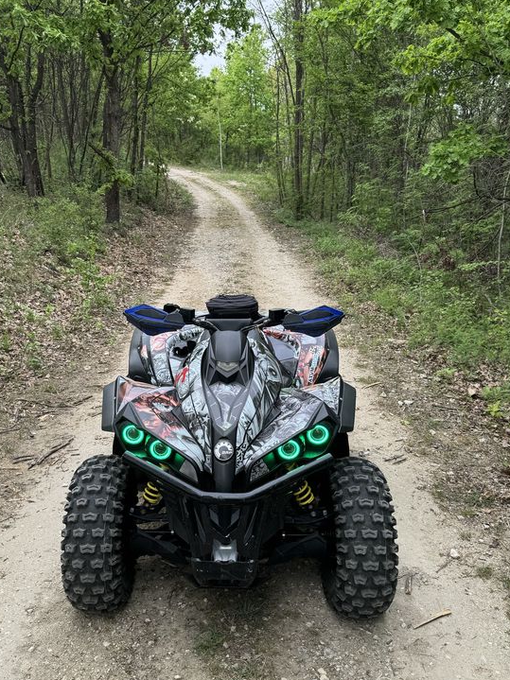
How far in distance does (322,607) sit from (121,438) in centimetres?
168

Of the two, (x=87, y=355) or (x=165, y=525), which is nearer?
(x=165, y=525)

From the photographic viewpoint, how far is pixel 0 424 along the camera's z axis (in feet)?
18.8

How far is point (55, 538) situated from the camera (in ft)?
13.1

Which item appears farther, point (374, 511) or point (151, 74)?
point (151, 74)

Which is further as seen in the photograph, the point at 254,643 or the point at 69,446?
the point at 69,446

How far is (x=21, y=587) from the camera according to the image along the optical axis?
139 inches

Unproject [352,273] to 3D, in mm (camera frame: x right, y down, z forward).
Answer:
(2061, -1410, 11775)

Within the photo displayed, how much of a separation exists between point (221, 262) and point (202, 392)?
1127 centimetres

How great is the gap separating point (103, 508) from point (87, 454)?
228 centimetres

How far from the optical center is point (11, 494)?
459 cm

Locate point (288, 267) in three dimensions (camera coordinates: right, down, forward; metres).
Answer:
(0.81, -1.82, 13.69)

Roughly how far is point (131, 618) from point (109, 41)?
1353cm

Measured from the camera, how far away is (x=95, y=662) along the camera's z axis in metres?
2.94

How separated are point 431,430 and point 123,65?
43.9 feet

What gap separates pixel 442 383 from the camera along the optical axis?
6.90 m

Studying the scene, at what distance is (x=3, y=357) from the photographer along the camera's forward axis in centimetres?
702

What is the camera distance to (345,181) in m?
19.1

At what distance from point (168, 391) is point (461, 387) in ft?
15.4

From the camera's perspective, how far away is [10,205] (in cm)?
1321

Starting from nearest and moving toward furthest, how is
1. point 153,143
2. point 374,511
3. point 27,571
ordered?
point 374,511, point 27,571, point 153,143

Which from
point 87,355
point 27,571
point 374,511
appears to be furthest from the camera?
point 87,355

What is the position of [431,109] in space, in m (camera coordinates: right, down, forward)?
(3.63, -4.76, 11.54)
